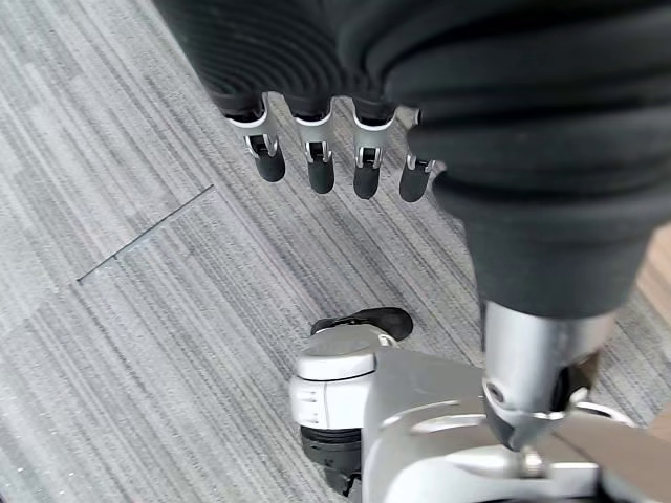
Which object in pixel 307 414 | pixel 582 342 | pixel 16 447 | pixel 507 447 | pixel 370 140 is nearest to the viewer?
pixel 582 342

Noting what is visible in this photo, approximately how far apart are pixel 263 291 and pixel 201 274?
0.400 feet

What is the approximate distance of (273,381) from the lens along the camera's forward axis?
597 mm

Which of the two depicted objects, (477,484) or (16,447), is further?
(16,447)

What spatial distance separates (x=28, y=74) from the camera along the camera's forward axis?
0.662 m

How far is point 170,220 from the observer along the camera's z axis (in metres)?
0.630

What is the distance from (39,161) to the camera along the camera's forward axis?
643mm

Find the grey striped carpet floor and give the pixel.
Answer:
[127,315]

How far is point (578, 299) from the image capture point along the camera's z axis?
0.063 m

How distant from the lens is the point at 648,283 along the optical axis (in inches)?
23.01

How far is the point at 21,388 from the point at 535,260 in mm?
851

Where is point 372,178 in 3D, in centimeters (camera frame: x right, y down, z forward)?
(2.3, -7.0, 25.1)

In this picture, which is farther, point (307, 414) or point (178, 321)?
point (178, 321)

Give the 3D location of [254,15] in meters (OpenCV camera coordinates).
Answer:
(-0.018, -0.052, 0.066)

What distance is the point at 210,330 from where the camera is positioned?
607 millimetres

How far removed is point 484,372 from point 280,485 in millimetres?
619

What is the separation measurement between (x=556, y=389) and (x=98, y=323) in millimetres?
736

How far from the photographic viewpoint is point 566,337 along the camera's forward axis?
7.0cm
